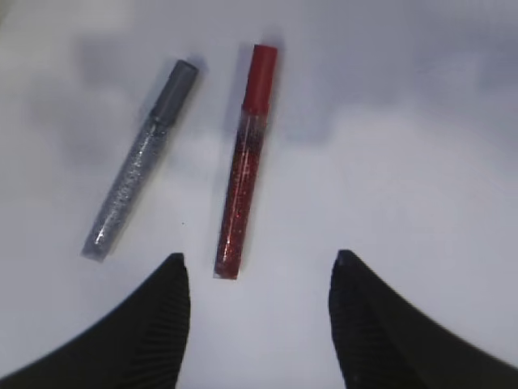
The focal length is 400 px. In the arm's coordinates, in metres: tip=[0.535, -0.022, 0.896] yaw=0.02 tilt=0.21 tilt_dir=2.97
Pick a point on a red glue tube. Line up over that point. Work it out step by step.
Red glue tube: pixel (244, 162)
Spot straight below the gripper: (292, 158)
Offset right in the image: about -0.024 m
Offset up in the image: about -0.001 m
Image right, in the arm's axes = (cos(yaw), sin(yaw)) = (cos(0.02), sin(0.02)) = (1.000, 0.020)
Image up, in the arm's axes = (-sin(yaw), cos(yaw)) = (-0.020, 1.000)
Move = offset right * image right + offset up * image up = -0.024 * (1.000, 0.020) + (-0.001) * (-0.020, 1.000) = (-0.024, -0.001) m
New position = tip + move = (0.535, -0.022) + (-0.024, -0.001) = (0.511, -0.023) m
Distance to move = sqrt((-0.024)^2 + (-0.001)^2) = 0.024 m
Lined up before moving (within 0.02 m)? 0.024 >= 0.02, so no
